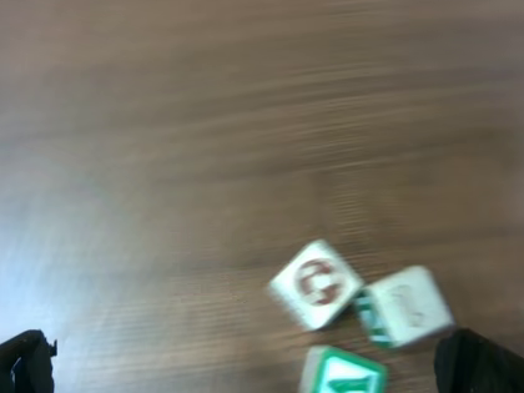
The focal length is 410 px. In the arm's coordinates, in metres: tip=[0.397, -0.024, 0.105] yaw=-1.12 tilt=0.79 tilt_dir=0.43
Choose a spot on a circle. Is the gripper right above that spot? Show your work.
Circle: pixel (317, 271)
Going straight down, the gripper lands at: (241, 350)
Gap right in the picture ≈ 0.035 m
Gap up in the picture ≈ 0.036 m
Picture right, in the arm's axes = (cos(yaw), sin(yaw)) = (cos(-1.12), sin(-1.12)) = (0.436, -0.900)
Picture up, in the arm's axes = (-sin(yaw), cos(yaw)) = (0.900, 0.436)
Move = gap right * picture right + gap up * picture up = 0.035 * (0.436, -0.900) + 0.036 * (0.900, 0.436) = (0.048, -0.016) m
Goal = tip + move = (0.397, -0.024) + (0.048, -0.016) = (0.445, -0.040) m
Distance to move = sqrt(0.048^2 + (-0.016)^2) = 0.051 m
Lined up (within 0.02 m)? 0.051 >= 0.02, so no
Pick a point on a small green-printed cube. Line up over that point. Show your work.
Small green-printed cube: pixel (342, 388)
Going straight down, the gripper lands at: (241, 350)
Gap right in the picture ≈ 0.044 m
Gap up in the picture ≈ -0.015 m
Picture right, in the arm's axes = (cos(yaw), sin(yaw)) = (cos(-1.12), sin(-1.12)) = (0.436, -0.900)
Picture up, in the arm's axes = (-sin(yaw), cos(yaw)) = (0.900, 0.436)
Move = gap right * picture right + gap up * picture up = 0.044 * (0.436, -0.900) + (-0.015) * (0.900, 0.436) = (0.006, -0.046) m
Goal = tip + move = (0.397, -0.024) + (0.006, -0.046) = (0.403, -0.070) m
Distance to move = sqrt(0.006^2 + (-0.046)^2) = 0.046 m
Lined up to begin with (within 0.02 m)? 0.046 >= 0.02, so no
